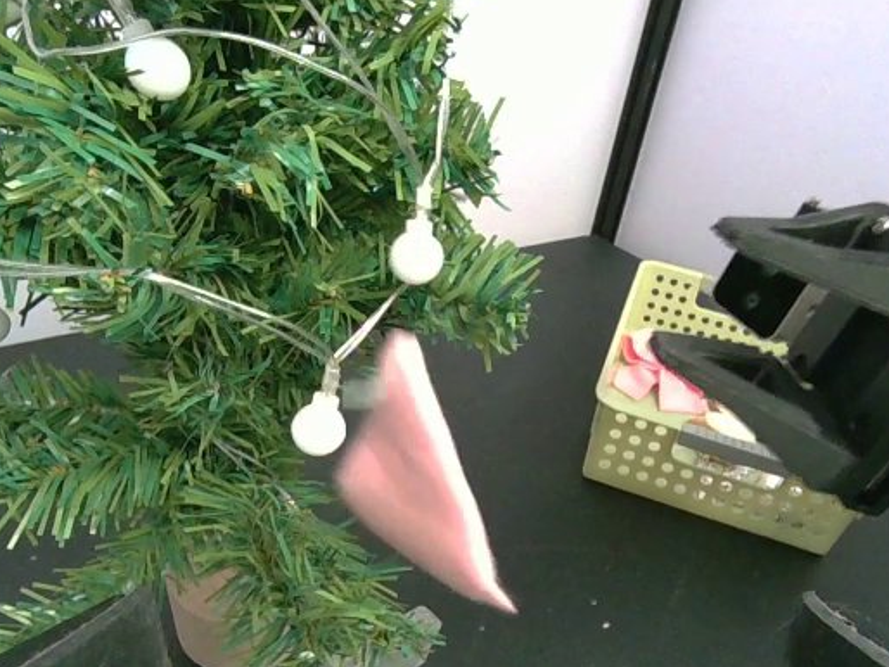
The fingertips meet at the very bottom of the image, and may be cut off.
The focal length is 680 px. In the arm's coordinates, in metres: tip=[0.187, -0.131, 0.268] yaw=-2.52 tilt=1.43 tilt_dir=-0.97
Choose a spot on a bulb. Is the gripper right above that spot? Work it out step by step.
Bulb: pixel (319, 431)
Going straight down, the gripper lands: below the picture
Gap right in the picture ≈ -0.041 m
Gap up in the picture ≈ 0.096 m
Picture right, in the arm's axes = (cos(yaw), sin(yaw)) = (cos(-2.52), sin(-2.52)) = (-0.813, -0.582)
Picture up, in the arm's axes = (-sin(yaw), cos(yaw)) = (0.582, -0.813)
Move = gap right × picture right + gap up × picture up = -0.041 × (-0.813, -0.582) + 0.096 × (0.582, -0.813) = (0.089, -0.054) m
Goal = tip + move = (0.187, -0.131) + (0.089, -0.054) = (0.276, -0.185) m
Distance to move = √(0.089² + (-0.054)²) = 0.104 m
Lined up (within 0.02 m)? 0.104 ≥ 0.02, so no
